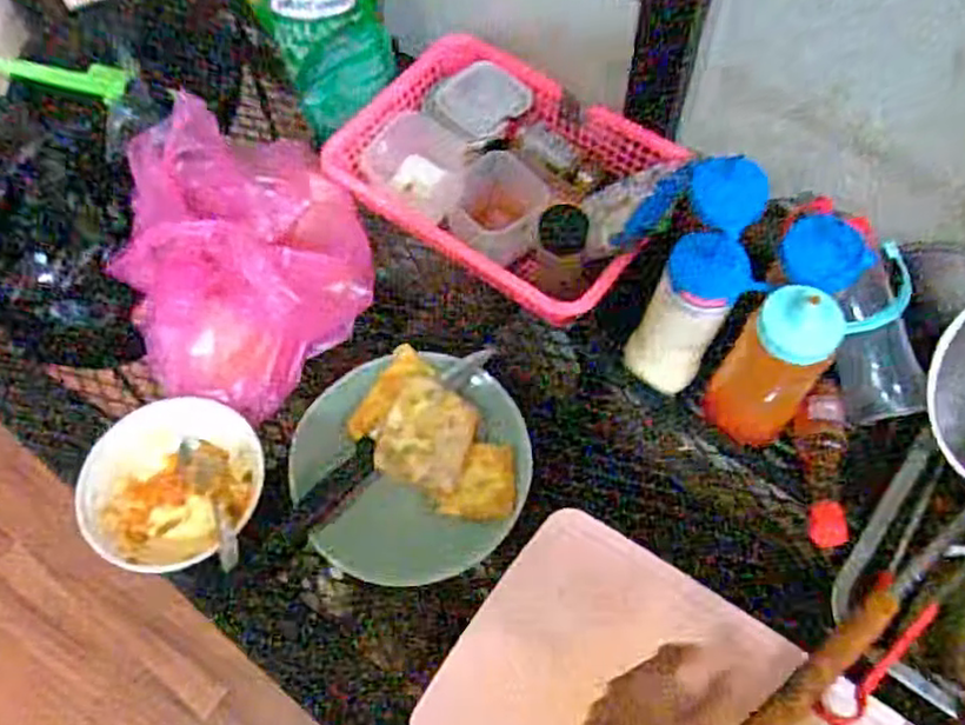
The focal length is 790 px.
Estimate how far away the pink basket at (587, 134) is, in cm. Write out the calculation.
Opposite edges: (358, 112), (633, 260)
Physical span ≈ 30.7 cm
Span in pixels = √((633 − 358)² + (260 − 112)²) = 312 px
Depth = focal length × physical span / span in pixels = 790 × 30.7 / 312 = 77.7 cm
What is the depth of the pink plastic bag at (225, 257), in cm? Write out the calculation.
Opposite edges: (189, 92), (189, 395)
Physical span ≈ 26.8 cm
Span in pixels = 395 − 92 = 303 px
Depth = focal length × physical span / span in pixels = 790 × 26.8 / 303 = 69.9 cm
